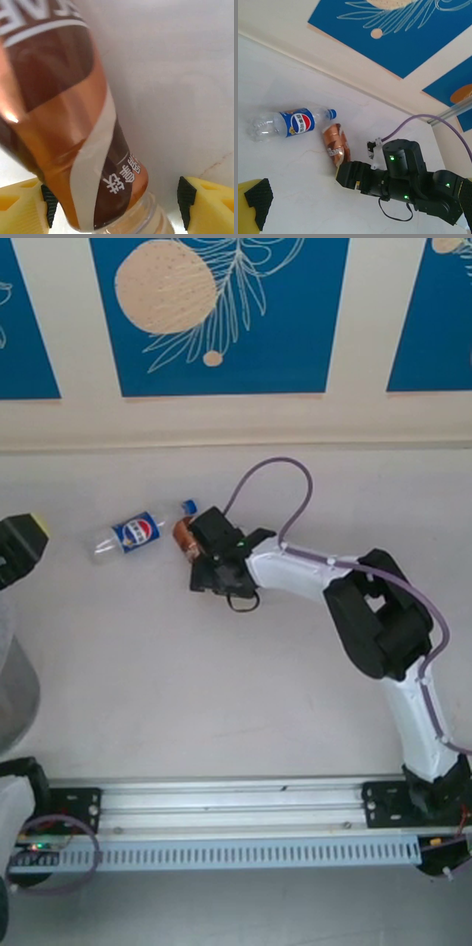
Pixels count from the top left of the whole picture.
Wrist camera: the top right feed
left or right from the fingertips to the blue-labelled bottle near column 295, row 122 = Left
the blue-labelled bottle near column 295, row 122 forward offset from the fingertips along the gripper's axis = 13in
